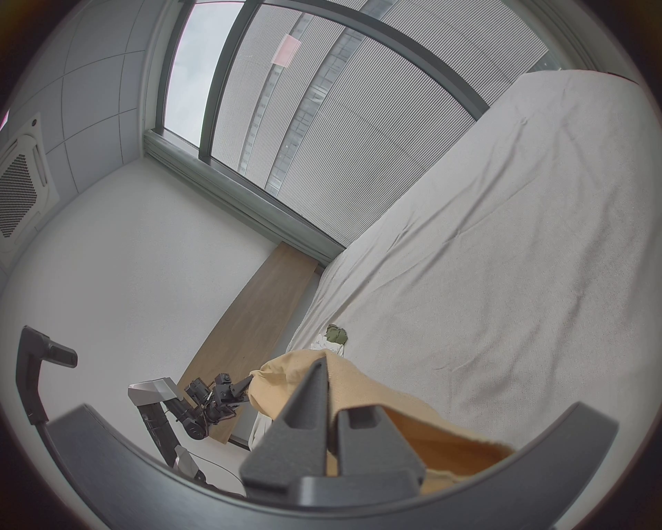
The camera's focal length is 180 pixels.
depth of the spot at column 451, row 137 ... 80.8 cm.
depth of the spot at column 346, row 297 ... 79.2 cm.
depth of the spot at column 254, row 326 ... 108.7 cm.
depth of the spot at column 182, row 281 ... 103.3 cm.
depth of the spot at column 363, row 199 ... 127.6 cm.
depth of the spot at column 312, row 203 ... 143.5 cm.
